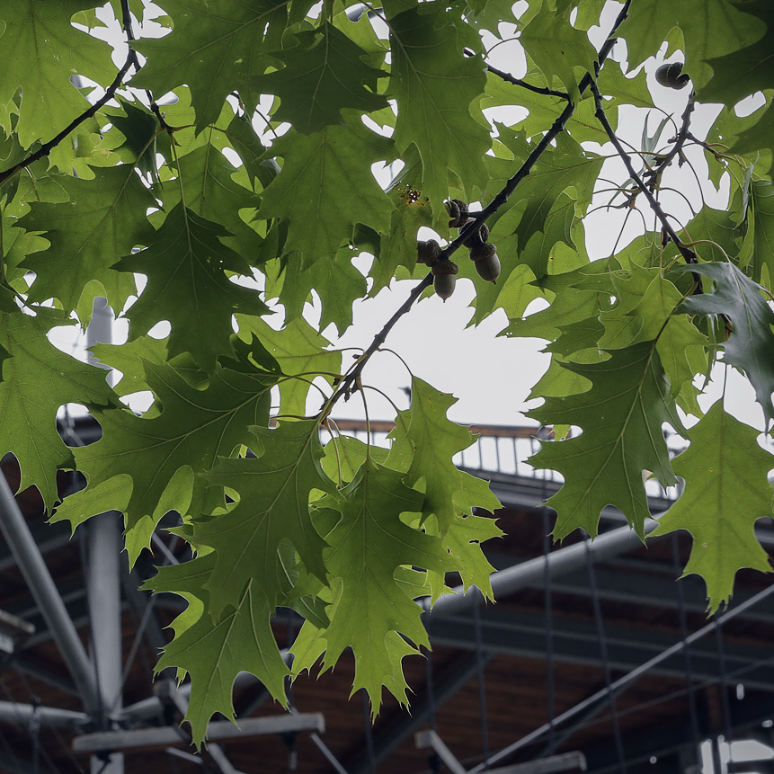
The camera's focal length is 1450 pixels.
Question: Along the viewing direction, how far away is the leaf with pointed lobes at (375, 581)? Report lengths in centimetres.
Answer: 91.2 cm

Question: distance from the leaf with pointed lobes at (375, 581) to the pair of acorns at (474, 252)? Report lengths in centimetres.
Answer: 22.2 cm

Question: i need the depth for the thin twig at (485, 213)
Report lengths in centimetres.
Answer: 88.7 cm

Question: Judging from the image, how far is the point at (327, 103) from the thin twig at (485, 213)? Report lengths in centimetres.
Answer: 14.4 cm

